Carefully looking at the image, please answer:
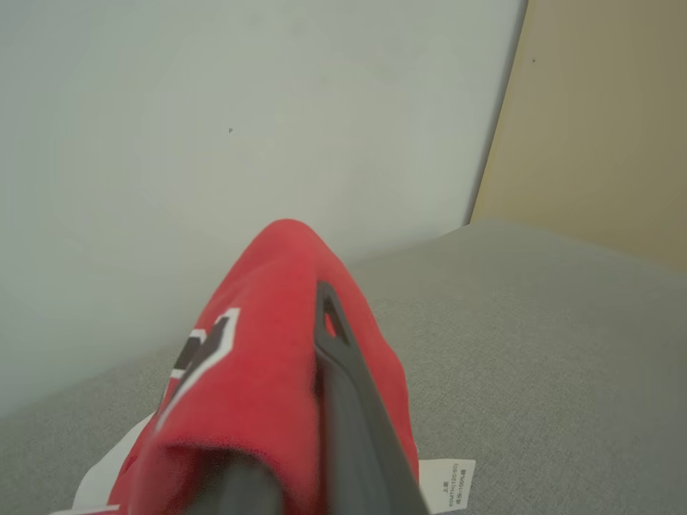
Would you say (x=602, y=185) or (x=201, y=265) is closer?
(x=201, y=265)

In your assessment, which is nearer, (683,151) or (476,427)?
(476,427)

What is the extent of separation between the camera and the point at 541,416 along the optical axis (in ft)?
1.085

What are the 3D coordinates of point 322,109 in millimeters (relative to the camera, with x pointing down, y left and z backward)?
(-231, 34, -547)

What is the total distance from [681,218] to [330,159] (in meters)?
0.721

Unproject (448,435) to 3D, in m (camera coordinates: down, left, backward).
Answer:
(0.146, -0.085, -0.292)

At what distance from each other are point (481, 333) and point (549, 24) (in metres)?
0.749

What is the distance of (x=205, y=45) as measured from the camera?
387 millimetres

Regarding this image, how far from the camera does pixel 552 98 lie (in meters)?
0.806

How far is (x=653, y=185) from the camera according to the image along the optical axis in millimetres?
744

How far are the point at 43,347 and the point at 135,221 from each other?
0.190 metres

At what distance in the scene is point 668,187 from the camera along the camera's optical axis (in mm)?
730

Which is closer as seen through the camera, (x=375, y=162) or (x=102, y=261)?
(x=102, y=261)

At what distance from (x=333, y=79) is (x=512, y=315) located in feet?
1.404

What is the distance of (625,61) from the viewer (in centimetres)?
71.8

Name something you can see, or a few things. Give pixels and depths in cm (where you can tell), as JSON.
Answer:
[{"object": "clothing", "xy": [263, 343]}, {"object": "seat", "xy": [542, 357], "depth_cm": 40.8}]

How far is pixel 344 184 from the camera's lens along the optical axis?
25.46 inches

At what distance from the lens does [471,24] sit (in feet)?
2.313
